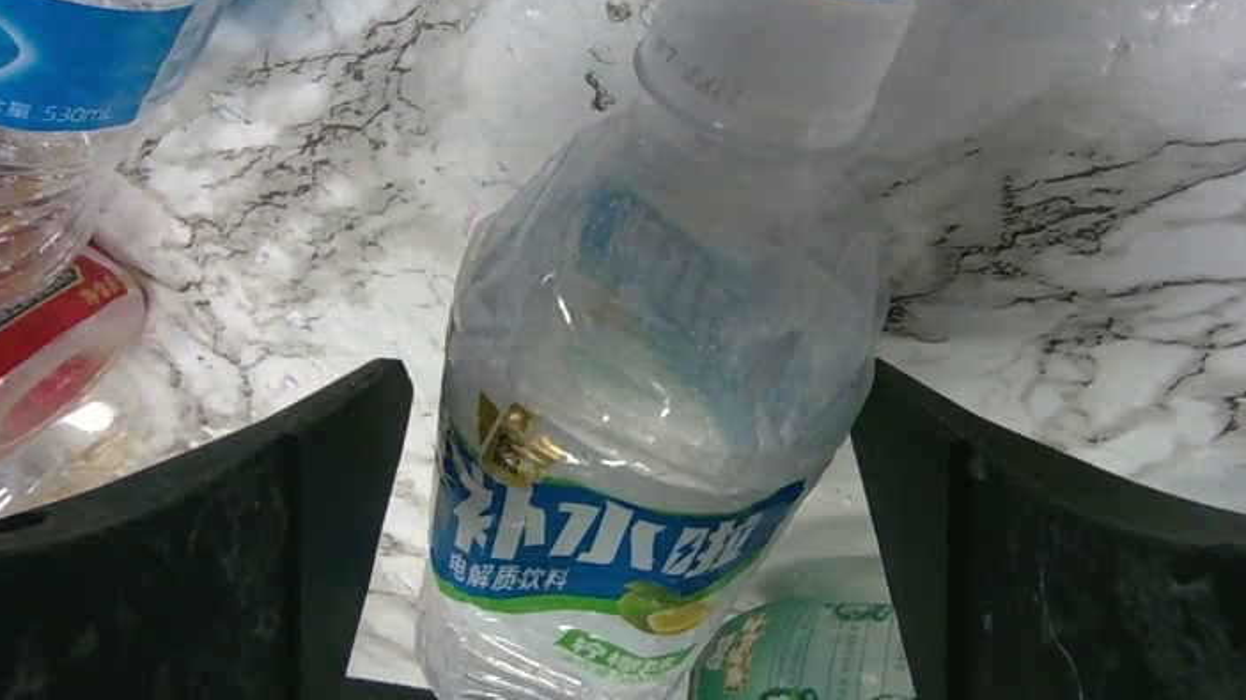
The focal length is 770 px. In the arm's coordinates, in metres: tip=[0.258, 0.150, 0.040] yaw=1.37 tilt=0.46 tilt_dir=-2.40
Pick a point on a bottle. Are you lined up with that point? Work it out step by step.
Bottle: at (665, 319)
Going straight down, the gripper lands at: (622, 374)
Offset right in the picture ≈ 0.016 m
Offset up in the picture ≈ 0.035 m
Picture right, in the arm's axes = (cos(yaw), sin(yaw)) = (cos(1.37), sin(1.37)) = (0.199, 0.980)
Picture up, in the arm's axes = (-sin(yaw), cos(yaw)) = (-0.980, 0.199)
Move = offset right × picture right + offset up × picture up = 0.016 × (0.199, 0.980) + 0.035 × (-0.980, 0.199) = (-0.031, 0.023) m
Target = tip + move = (0.258, 0.150) + (-0.031, 0.023) = (0.227, 0.173) m
Length of the move = √((-0.031)² + 0.023²) = 0.039 m
Lined up (within 0.02 m)? 0.039 ≥ 0.02, so no
